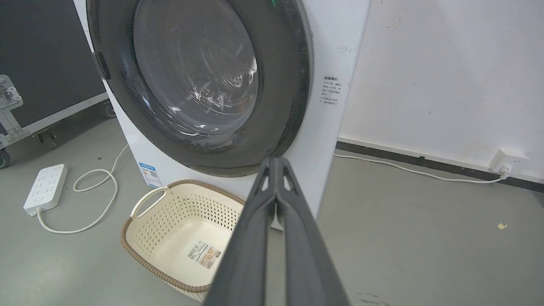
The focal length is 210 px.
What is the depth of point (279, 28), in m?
0.30
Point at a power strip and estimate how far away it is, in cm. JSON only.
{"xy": [46, 187], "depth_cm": 74.9}
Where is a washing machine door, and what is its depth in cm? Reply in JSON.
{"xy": [199, 80], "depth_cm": 47.9}
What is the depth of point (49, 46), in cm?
83.4
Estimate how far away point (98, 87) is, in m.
1.08
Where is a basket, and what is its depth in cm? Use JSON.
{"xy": [182, 212], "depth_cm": 65.9}
